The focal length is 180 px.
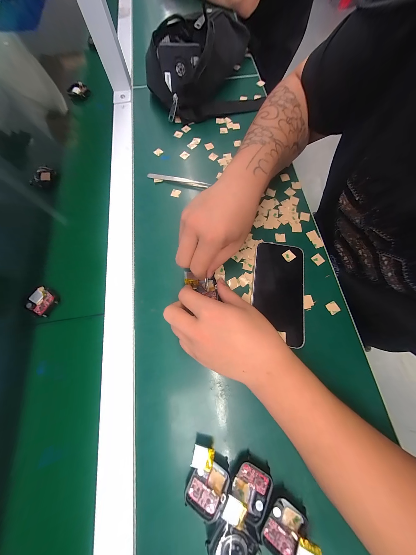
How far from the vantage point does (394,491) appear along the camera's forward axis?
0.434ft

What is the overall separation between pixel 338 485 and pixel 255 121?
41.6cm

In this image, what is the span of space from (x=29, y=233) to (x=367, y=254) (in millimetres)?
1190

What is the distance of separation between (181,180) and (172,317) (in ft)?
0.809

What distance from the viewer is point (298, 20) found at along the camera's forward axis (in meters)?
0.679

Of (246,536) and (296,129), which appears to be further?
(296,129)

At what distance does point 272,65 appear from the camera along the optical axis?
2.436 feet

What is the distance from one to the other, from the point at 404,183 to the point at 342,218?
0.272ft

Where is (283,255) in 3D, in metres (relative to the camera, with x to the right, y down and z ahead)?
(0.113, -0.032, 0.263)

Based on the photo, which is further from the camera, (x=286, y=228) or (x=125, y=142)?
(x=125, y=142)

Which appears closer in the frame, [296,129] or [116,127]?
[296,129]

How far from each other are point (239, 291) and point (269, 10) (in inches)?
36.58

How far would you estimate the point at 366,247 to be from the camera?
23.6cm

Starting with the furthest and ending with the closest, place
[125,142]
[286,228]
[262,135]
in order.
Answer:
[125,142] → [286,228] → [262,135]

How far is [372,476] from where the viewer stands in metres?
0.138

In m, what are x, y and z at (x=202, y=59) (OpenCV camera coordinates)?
(-0.009, -0.374, 0.303)

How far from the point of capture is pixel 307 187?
1222 mm

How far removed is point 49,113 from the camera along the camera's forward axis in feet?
4.762

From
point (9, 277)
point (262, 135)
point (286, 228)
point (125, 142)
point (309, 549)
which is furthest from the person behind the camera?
point (9, 277)

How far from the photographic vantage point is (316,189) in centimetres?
121.5

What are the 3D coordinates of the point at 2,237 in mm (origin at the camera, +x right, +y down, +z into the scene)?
(-876, -171, 751)

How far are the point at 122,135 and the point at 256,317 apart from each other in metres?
0.445

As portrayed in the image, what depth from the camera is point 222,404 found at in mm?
210
